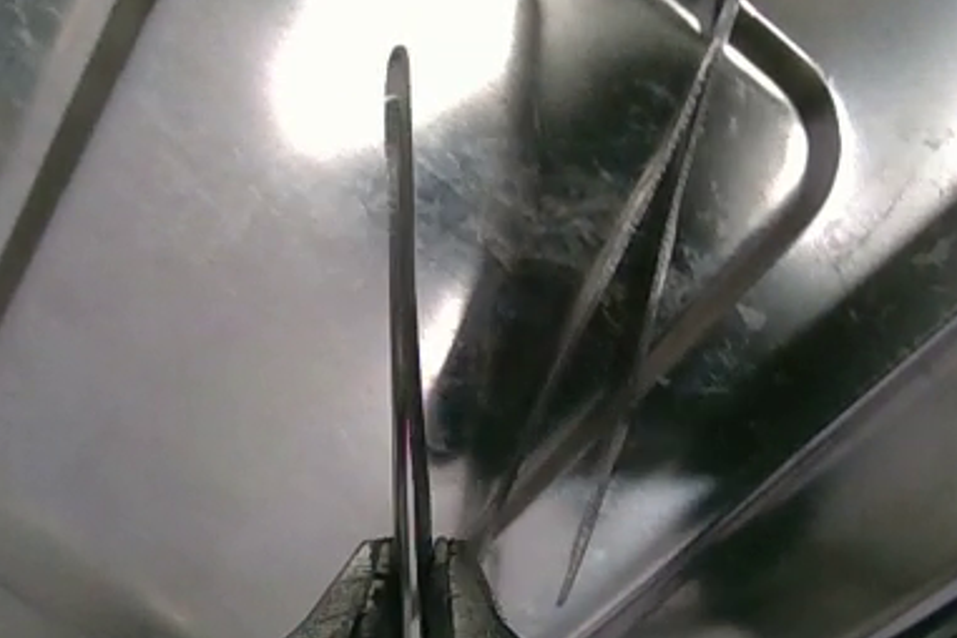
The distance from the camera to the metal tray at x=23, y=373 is 0.175 meters.
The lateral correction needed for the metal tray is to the left.
